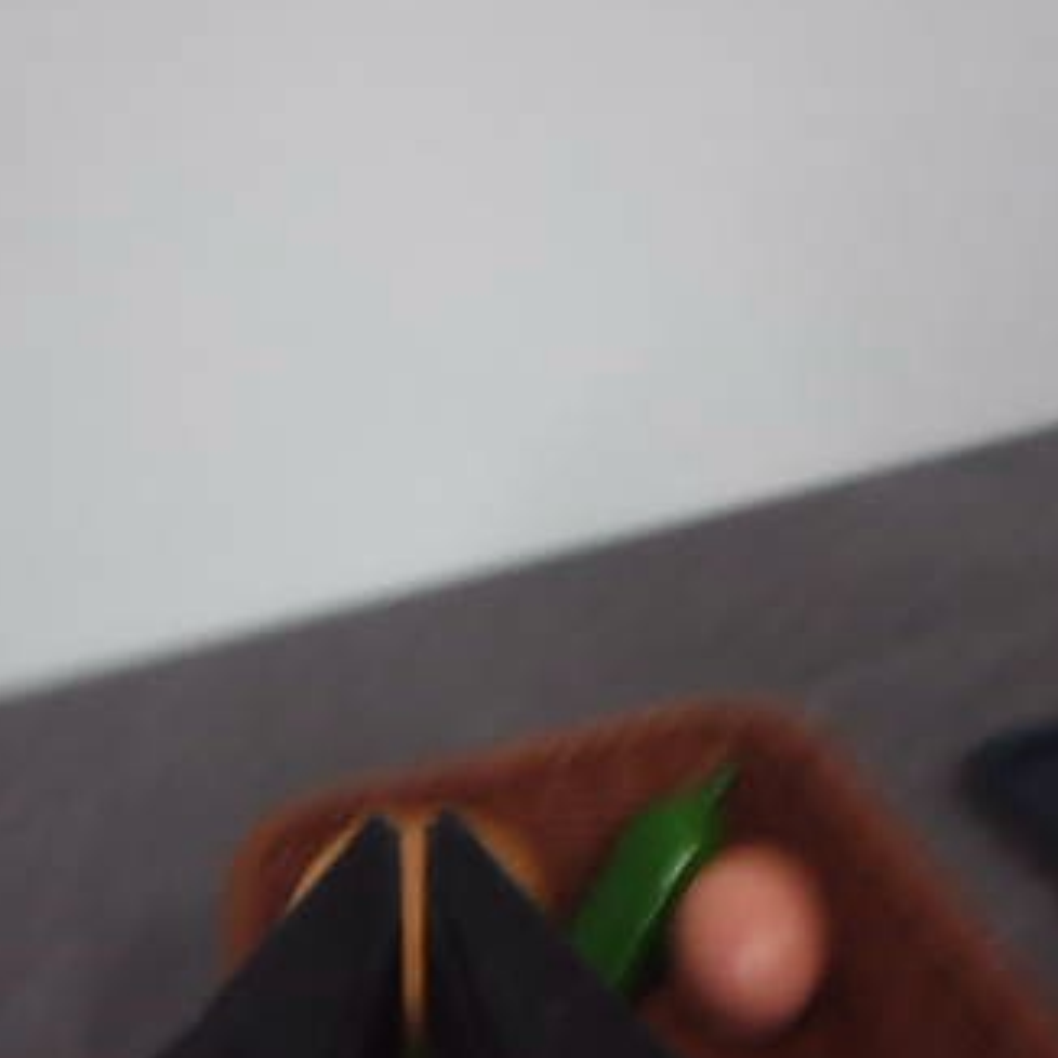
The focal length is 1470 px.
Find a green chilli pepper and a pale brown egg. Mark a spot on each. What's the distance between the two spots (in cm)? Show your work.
Green chilli pepper: pixel (666, 842), depth: about 46.5 cm
Pale brown egg: pixel (754, 926), depth: about 42.3 cm
Difference in the image plane: about 2.3 cm
Depth difference = 46.5 - 42.3 = 4.2 cm
Total distance = sqrt(difference in the image plane^2 + depth difference^2) = sqrt(2.3^2 + 4.2^2) = 4.8 cm
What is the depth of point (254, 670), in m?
0.753
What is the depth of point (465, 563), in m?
0.798
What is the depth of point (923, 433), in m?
0.831
